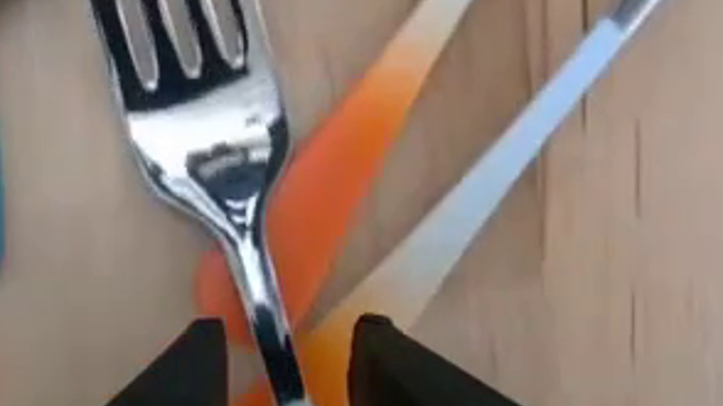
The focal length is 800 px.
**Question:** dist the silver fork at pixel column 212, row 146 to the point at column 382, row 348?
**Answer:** 44 mm

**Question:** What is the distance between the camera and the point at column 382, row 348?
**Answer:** 97 mm

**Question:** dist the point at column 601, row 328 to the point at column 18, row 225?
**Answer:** 94 mm

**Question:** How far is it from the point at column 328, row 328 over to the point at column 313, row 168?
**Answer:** 25 mm

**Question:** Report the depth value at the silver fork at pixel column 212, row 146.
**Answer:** 121 mm

